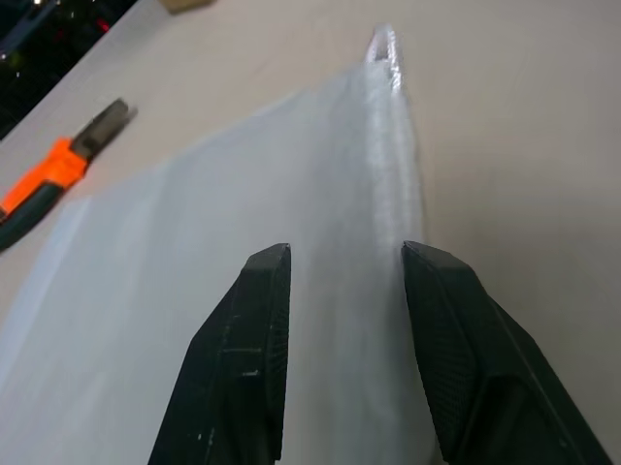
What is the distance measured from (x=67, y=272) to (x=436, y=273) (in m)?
0.222

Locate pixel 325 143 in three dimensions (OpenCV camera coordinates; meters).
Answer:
(0.006, -0.035, 0.152)

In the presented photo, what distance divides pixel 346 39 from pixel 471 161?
0.355 feet

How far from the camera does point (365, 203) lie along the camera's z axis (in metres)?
0.135

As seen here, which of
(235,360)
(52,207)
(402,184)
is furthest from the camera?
(52,207)

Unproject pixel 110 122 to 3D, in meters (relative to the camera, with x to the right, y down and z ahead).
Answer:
(-0.153, -0.084, 0.290)

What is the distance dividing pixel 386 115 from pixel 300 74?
75 mm

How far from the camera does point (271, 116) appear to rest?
18.8 cm

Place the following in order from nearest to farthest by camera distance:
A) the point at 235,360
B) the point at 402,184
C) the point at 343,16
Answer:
the point at 235,360 → the point at 402,184 → the point at 343,16

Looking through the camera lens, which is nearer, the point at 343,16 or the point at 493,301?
the point at 493,301

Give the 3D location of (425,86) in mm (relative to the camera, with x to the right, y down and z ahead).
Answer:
(41, -53, 138)

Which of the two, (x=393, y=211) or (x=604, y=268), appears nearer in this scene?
(x=604, y=268)

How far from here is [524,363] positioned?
0.204ft

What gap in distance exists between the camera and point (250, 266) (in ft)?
0.269

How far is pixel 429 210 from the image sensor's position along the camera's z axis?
0.366 ft

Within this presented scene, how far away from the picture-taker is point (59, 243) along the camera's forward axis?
25.3cm

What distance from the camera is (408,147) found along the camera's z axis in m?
0.127

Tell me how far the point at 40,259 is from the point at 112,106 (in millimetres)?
123

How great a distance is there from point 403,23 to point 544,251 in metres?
0.126

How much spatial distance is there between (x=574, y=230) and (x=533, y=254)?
1.2cm

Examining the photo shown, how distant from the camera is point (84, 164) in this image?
29.1 cm

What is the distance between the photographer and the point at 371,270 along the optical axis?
4.59 inches

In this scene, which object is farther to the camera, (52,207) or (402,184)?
(52,207)
